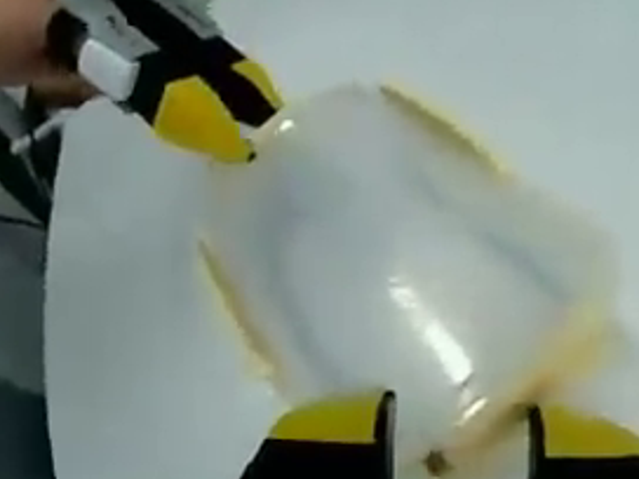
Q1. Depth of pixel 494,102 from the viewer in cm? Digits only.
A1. 28.4

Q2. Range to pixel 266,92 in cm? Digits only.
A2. 25.8

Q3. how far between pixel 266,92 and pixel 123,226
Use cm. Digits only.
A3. 22.0

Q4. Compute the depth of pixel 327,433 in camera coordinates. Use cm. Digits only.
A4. 9.6

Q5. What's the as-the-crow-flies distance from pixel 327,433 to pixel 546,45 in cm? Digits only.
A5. 30.0

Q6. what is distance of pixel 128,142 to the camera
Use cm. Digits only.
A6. 51.2

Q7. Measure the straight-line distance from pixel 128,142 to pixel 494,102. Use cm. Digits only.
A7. 39.2

